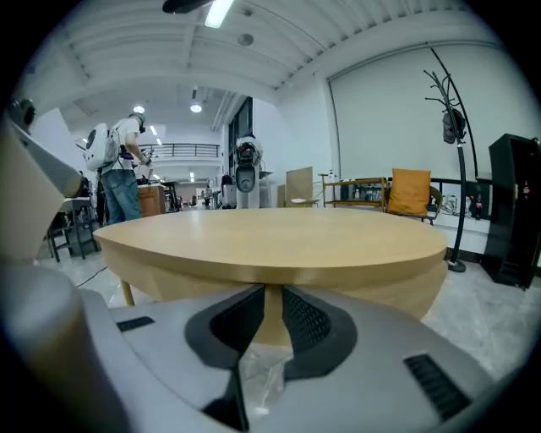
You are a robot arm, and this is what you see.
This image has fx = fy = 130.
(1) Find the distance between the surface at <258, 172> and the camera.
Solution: Somewhere near 2.01 m.
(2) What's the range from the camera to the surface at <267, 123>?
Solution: The depth is 2.74 m.
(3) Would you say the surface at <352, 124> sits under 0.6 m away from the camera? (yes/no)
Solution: no
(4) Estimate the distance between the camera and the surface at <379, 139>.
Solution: Roughly 1.19 m from the viewpoint.
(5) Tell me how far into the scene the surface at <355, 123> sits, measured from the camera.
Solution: Roughly 1.39 m.
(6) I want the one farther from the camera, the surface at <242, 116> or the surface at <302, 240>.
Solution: The surface at <242, 116> lies farther out.
